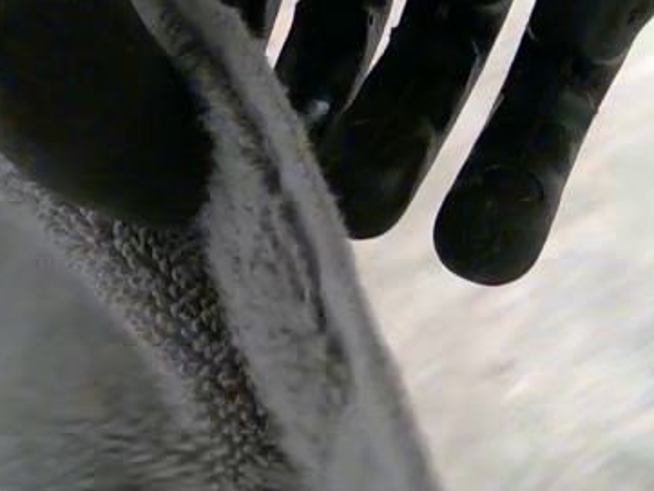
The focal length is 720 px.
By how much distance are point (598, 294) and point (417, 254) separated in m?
0.135

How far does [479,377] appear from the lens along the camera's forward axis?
0.534 m

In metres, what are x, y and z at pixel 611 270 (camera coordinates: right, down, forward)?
(0.210, 0.019, 0.550)

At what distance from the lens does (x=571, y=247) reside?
1.838 ft

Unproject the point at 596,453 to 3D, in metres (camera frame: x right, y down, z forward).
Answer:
(0.186, 0.144, 0.503)

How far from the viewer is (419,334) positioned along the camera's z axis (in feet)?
1.810

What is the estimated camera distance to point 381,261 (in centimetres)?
57.5

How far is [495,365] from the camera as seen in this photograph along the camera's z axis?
1.757 feet

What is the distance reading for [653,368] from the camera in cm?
52.1

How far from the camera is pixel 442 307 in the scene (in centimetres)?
55.8

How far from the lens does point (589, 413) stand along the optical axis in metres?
0.514

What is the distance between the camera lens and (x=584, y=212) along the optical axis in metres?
0.569

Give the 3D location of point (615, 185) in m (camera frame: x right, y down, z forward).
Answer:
(0.221, -0.045, 0.574)
